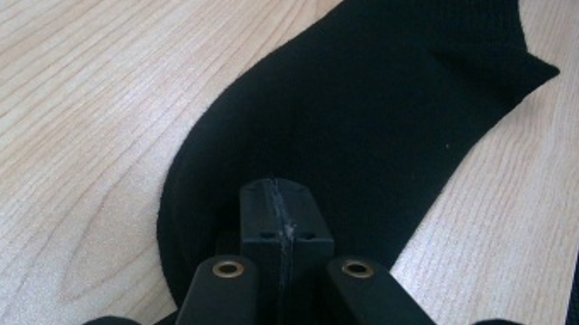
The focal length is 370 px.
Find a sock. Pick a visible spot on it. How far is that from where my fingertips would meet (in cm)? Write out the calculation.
Where the fingertips would meet: pixel (268, 223), depth ≈ 11.4 cm
Sock: pixel (355, 116), depth ≈ 14.0 cm
Forward = object depth - fingertip depth = 14.0 - 11.4 = 2.6 cm
Right of the fingertips ≈ 3.5 cm
Down from the fingertips ≈ -3.9 cm
Straight-line distance = √(forward² + right² + down²) = √(2.6² + 3.5² + (-3.9)²) = 5.8 cm
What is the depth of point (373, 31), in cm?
15.8
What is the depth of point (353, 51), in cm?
15.2
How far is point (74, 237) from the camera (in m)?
0.106
